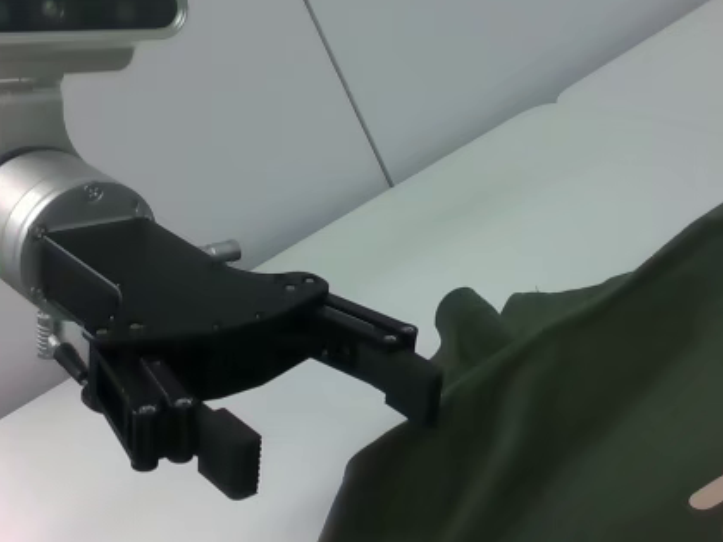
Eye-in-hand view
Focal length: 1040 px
<question>How far into the scene is pixel (212, 62), counting from the camera? I need it in m. Roughly is fine. Use a full sentence.</question>
<answer>The distance from the camera to pixel (212, 62) is 0.86 metres.</answer>
<question>Looking at this photo, is pixel (720, 267) or pixel (562, 28) farther from where the picture was taken? Use a full sentence.</question>
<answer>For pixel (720, 267) versus pixel (562, 28), the deeper object is pixel (562, 28).</answer>
<question>I want to know how far pixel (680, 315) is from the camera. I need it in m. Roughly is fine. Use a full sentence.</question>
<answer>The distance from the camera to pixel (680, 315) is 0.53 metres.</answer>
<question>How much distance separates the camera from pixel (637, 317)? I need it in m. Roughly is fine. Use a full sentence.</question>
<answer>The z-distance from the camera to pixel (637, 317) is 0.54 metres.</answer>
<question>How far away from the viewer does pixel (185, 38) sit? I need it in m. Roughly is fine. Use a full sentence.</question>
<answer>From the viewpoint of this photo, pixel (185, 38) is 0.84 metres away.</answer>
